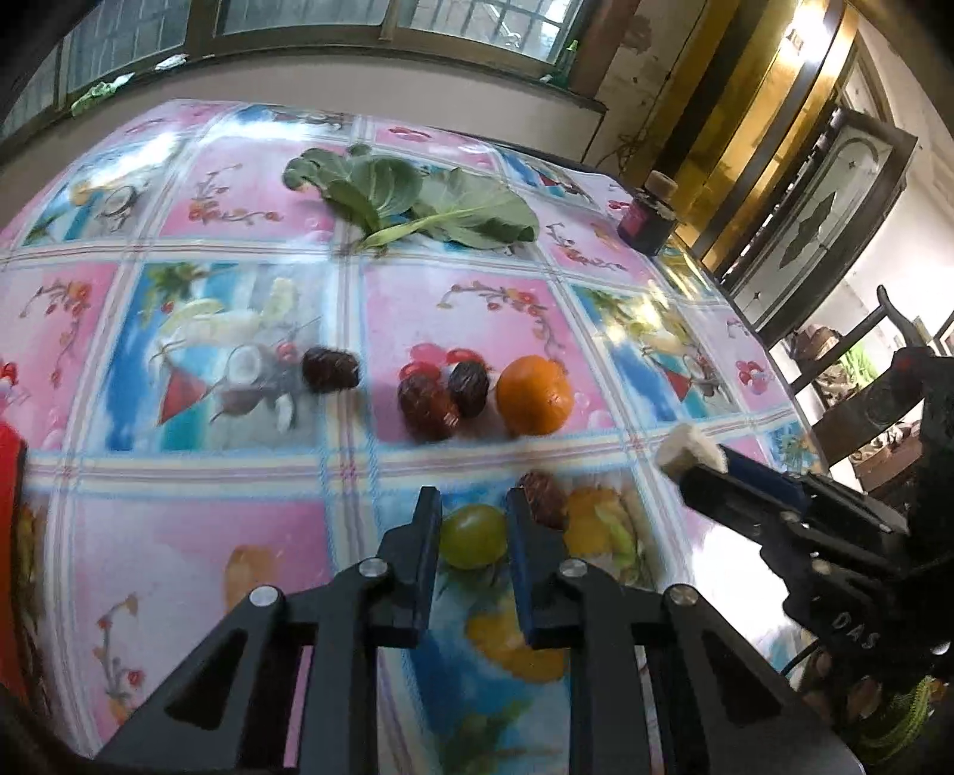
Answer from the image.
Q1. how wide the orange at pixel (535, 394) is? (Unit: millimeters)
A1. Approximately 32mm.

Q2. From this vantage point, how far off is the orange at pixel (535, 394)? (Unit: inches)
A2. Approximately 6in.

